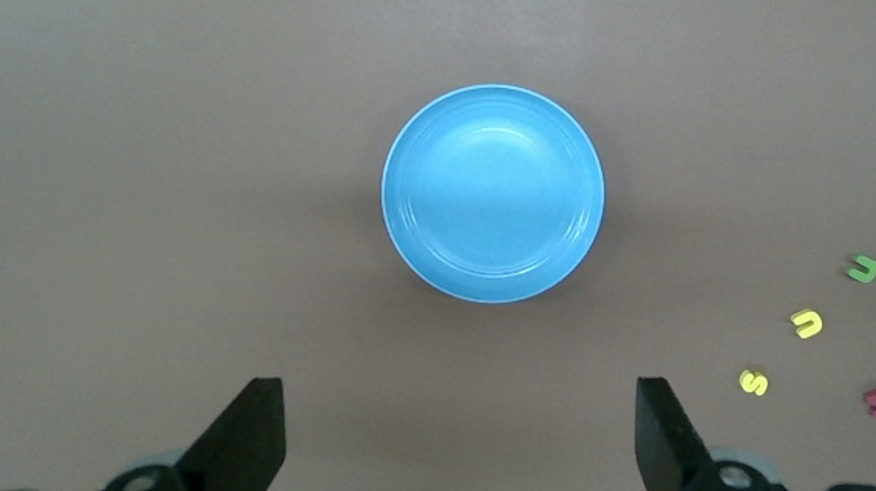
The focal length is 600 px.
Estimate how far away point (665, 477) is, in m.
0.123
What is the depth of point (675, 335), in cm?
57.2
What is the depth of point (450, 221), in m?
0.551
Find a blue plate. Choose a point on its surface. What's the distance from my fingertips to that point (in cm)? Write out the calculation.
Where the fingertips would meet: at (461, 390), depth ≈ 16.4 cm
Blue plate: at (492, 184), depth ≈ 54.9 cm
Ahead = object depth − fingertip depth = 54.9 − 16.4 = 38.5 cm
Right of the fingertips ≈ 0.4 cm
Down from the fingertips ≈ -4.4 cm
Straight-line distance = √(ahead² + right² + down²) = √(38.5² + 0.4² + (-4.4)²) = 38.8 cm
